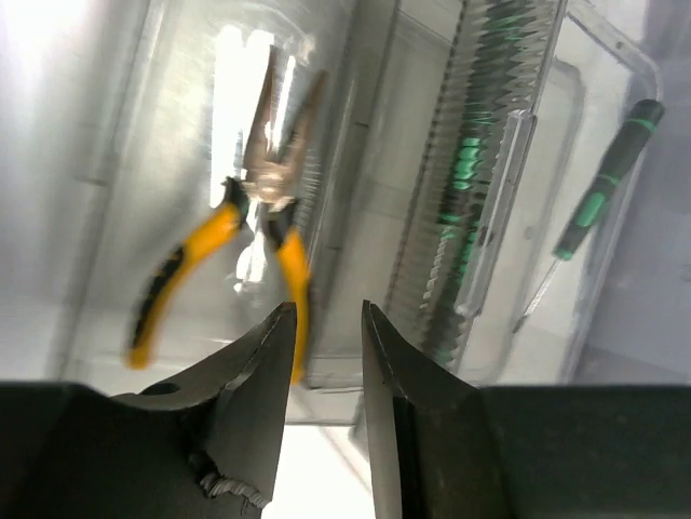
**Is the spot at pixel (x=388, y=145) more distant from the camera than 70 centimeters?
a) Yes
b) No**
b) No

